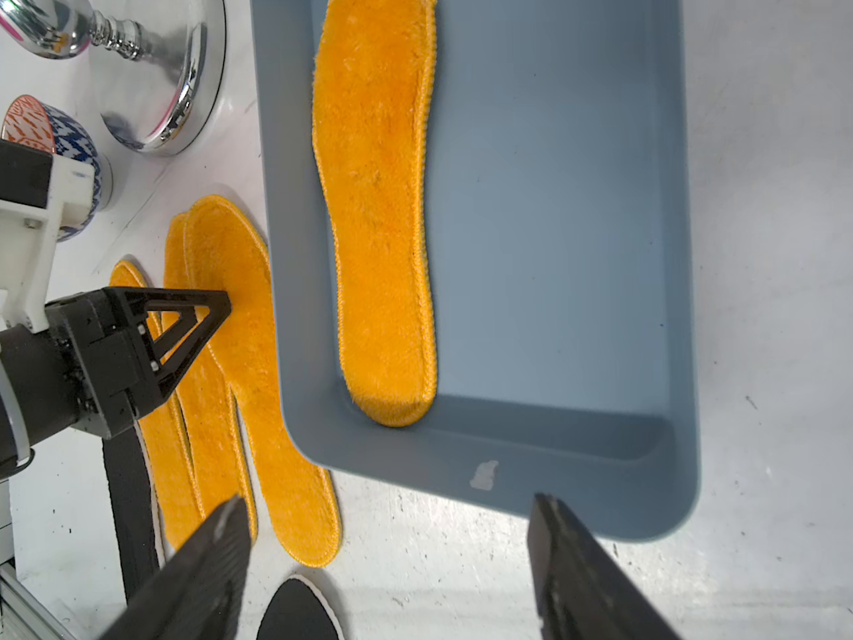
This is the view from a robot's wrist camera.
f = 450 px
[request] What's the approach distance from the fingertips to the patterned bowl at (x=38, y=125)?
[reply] 317mm.
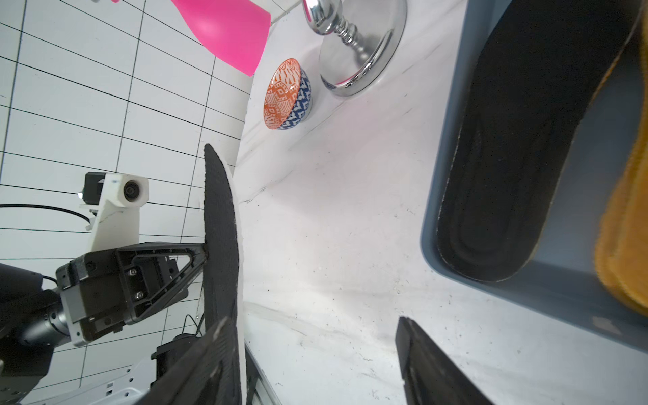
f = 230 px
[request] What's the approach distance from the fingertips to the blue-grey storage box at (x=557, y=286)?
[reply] 62mm.
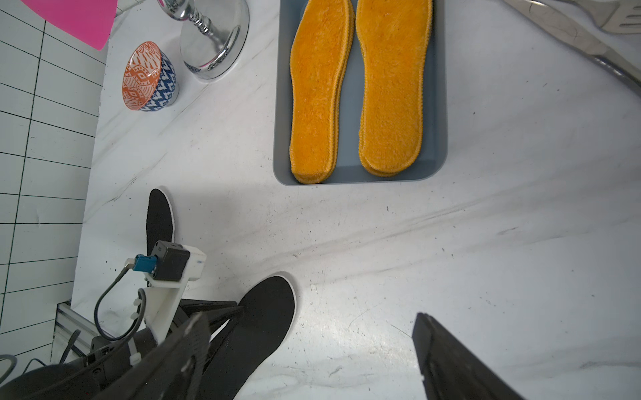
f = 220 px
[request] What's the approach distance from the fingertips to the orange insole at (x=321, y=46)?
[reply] 273mm.
